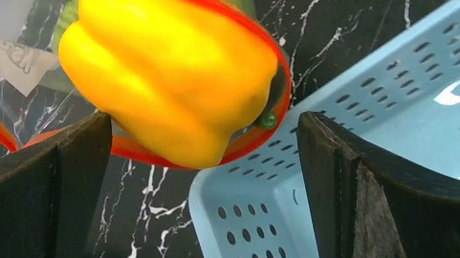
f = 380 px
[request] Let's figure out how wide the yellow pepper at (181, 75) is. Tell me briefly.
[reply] Width-wise, the yellow pepper at (181, 75) comes in at 2.1 inches.
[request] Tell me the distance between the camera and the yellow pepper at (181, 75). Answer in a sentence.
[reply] The yellow pepper at (181, 75) has a depth from the camera of 5.0 inches.
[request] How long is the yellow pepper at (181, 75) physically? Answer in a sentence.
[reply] In real life, the yellow pepper at (181, 75) is about 3.0 inches long.
